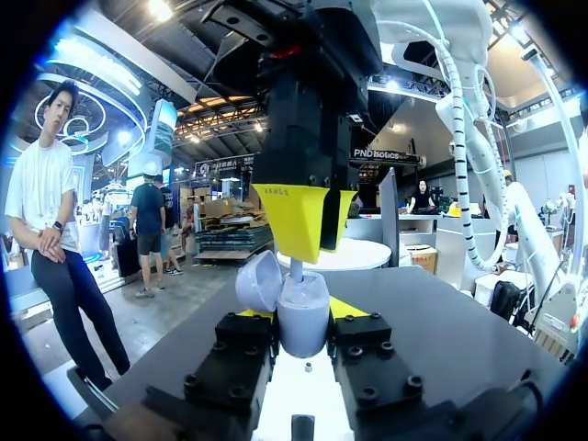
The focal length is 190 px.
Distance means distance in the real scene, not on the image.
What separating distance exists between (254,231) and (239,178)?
2629 mm

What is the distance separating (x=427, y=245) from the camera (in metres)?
2.15

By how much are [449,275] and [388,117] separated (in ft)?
15.61

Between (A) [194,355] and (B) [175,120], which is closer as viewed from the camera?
(A) [194,355]

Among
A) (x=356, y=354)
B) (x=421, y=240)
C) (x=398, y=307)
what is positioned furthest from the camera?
(x=421, y=240)

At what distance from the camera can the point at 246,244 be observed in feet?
9.39

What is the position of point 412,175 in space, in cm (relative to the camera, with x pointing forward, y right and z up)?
(459.3, 303.1, 134.4)

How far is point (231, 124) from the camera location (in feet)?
15.24

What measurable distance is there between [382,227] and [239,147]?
17.176 ft

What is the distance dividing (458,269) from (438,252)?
1.319 feet

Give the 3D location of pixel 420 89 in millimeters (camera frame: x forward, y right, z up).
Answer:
(2438, 2188, 2518)

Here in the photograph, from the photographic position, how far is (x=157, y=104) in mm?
2057

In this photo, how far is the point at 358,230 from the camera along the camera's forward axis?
54.76 inches

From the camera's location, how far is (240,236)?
285.1 cm

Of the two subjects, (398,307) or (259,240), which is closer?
(398,307)

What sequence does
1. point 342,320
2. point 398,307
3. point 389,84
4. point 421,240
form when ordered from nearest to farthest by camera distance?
point 342,320
point 398,307
point 421,240
point 389,84

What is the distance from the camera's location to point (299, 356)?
0.09m

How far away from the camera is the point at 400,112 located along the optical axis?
14.012ft

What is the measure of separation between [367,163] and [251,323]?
5430mm

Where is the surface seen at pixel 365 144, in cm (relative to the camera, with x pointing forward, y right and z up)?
(532.3, 189.8, 243.6)

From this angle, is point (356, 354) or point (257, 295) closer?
point (356, 354)

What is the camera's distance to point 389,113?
4.37m

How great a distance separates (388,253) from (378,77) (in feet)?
10.59
